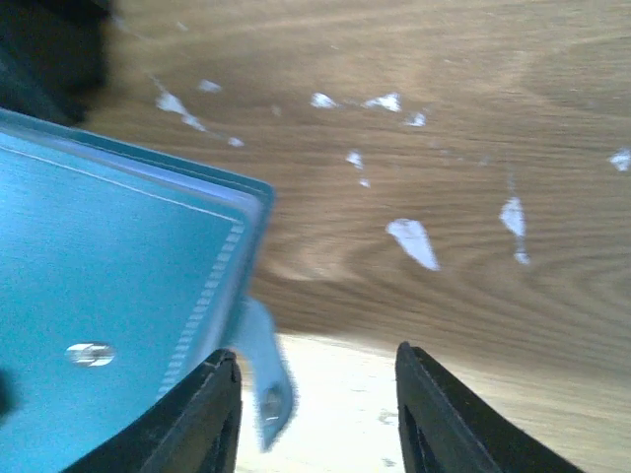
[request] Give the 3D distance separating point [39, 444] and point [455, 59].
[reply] ~17.6 cm.
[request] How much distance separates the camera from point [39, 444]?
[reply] ~10.6 cm.
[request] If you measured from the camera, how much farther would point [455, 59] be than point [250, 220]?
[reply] ~3.8 cm.
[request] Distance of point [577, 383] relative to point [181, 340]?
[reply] ~12.7 cm.
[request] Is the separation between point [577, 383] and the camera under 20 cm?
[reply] Yes.
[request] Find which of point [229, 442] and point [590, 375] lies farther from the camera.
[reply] Point [590, 375].
